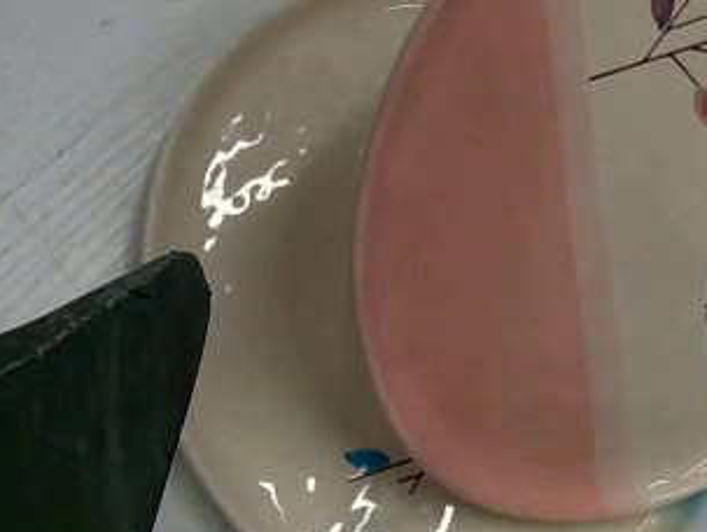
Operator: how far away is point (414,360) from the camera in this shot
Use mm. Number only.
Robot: 226
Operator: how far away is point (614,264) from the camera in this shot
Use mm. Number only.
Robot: 236
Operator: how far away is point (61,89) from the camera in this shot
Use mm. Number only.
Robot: 262
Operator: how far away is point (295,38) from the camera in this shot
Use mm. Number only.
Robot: 282
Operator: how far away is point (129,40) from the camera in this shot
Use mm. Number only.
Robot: 272
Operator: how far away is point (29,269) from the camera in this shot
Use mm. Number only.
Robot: 250
